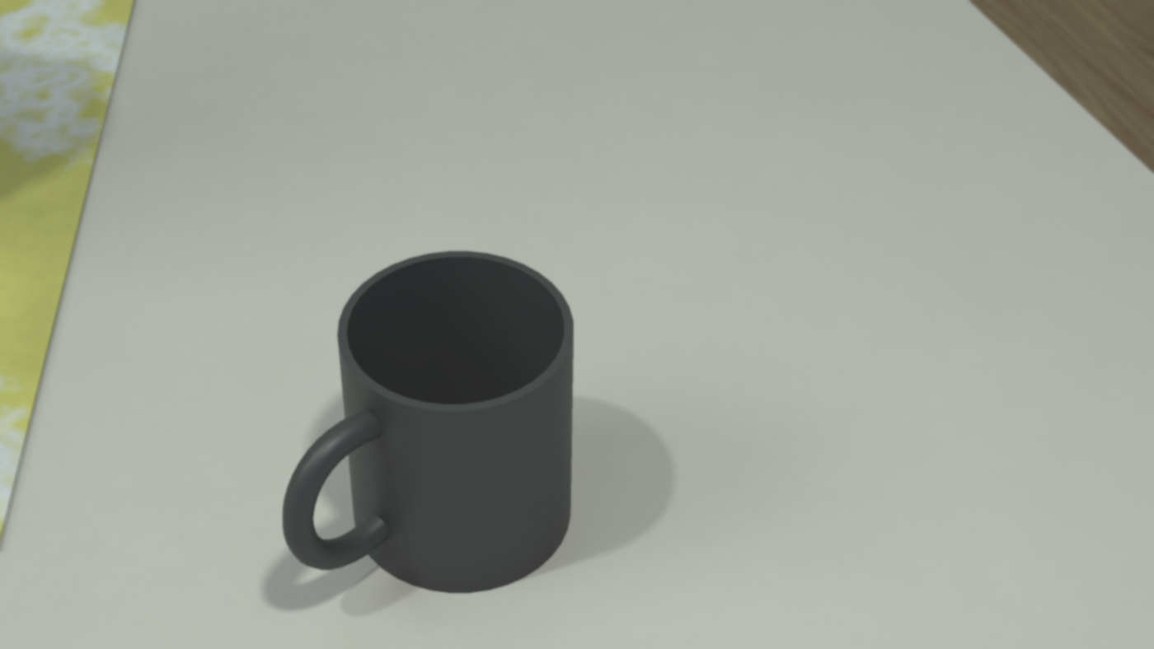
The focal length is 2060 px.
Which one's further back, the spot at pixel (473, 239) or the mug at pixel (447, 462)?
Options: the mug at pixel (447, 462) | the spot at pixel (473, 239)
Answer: the spot at pixel (473, 239)
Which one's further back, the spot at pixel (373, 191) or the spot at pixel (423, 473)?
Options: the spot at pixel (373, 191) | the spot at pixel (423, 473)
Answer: the spot at pixel (373, 191)
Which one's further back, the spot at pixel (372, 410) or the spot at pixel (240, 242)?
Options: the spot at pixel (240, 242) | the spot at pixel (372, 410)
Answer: the spot at pixel (240, 242)
